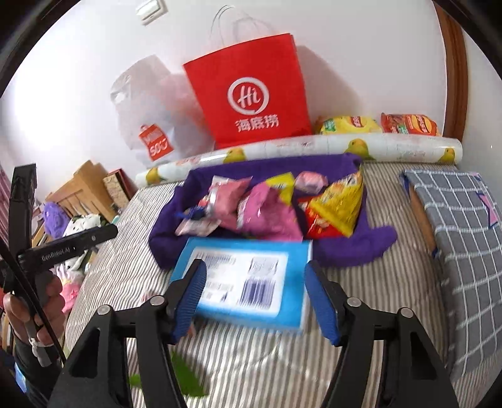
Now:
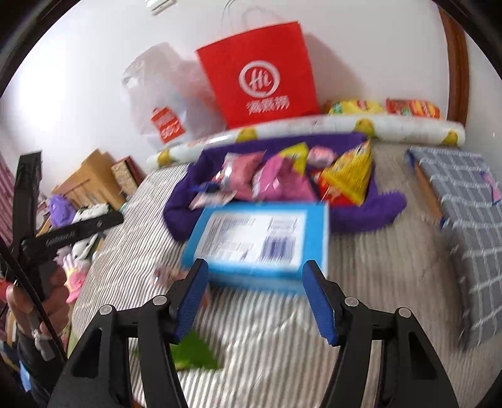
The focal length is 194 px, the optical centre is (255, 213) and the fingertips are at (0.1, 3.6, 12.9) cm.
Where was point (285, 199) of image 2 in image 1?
[270, 232]
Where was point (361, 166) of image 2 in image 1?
[352, 197]
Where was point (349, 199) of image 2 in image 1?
[338, 230]
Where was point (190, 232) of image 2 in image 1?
[175, 260]
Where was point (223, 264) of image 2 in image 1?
[205, 303]
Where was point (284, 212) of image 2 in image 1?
[265, 253]
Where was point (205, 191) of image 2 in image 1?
[190, 217]
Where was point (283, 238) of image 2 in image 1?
[263, 281]
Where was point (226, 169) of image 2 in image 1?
[211, 196]
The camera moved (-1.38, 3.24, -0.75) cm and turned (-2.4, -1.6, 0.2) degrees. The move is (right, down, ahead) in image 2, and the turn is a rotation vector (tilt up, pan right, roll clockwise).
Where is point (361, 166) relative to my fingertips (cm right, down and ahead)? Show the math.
Same point in image 1: (352, 197)
Lens distortion: too large to triangulate
Depth by eye: about 21.9 cm
Right of the camera: about 13.9 cm
Down from the camera: about -6.1 cm
From the fingertips = (right, down, depth) - fingertips = (13.9, -6.1, 21.9) - (0.1, 3.6, 12.9) = (13.8, -9.7, 9.0) cm
Would the fingertips close on that exact spot? no
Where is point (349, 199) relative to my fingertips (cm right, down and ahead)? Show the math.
Same point in image 1: (338, 230)
Lens distortion: too large to triangulate
Depth by eye: about 24.7 cm
Right of the camera: about 13.2 cm
Down from the camera: about -1.9 cm
From the fingertips = (right, down, depth) - fingertips = (13.2, -1.9, 24.7) - (0.1, 3.6, 12.9) = (13.1, -5.5, 11.8) cm
Would the fingertips close on that exact spot? no
